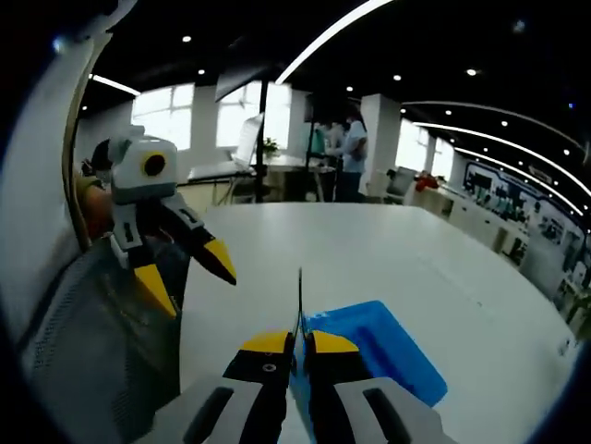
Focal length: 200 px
The depth of the container near column 382, row 356 is 21 cm.
Looking through the camera, pixel column 414, row 357 is about 17 cm away.
From where the picture was taken, pixel column 359, row 170 is about 191 cm away.
Pixel column 186, row 363 has a depth from the camera of 17 cm.
Seen from the camera, pixel column 230, row 116 lies at a depth of 318 cm.
The real-world distance between pixel column 230, row 116 and the container near column 382, row 356 is approximately 417 cm.
Looking at pixel column 340, row 212 and pixel column 328, row 281, what sits nearer the lens is pixel column 328, row 281.
